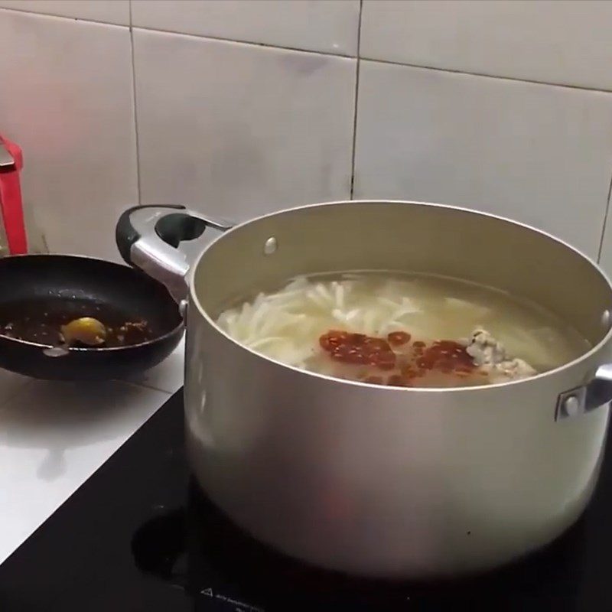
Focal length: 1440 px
> What's the range from the camera to the pan handle at (162, 241), in centimetres?
The depth is 88.4 centimetres.
> Tell me how far into the scene the point at (117, 88) sits, measured from the camera. [centimetres]
Around 107.5 centimetres.
> Say the depth of the point at (584, 206). [centimetres]
95.3 centimetres from the camera.
> Between the pan handle at (162, 241) and the point at (584, 206), what's the distance, in centimetres?
roughly 28.2 centimetres
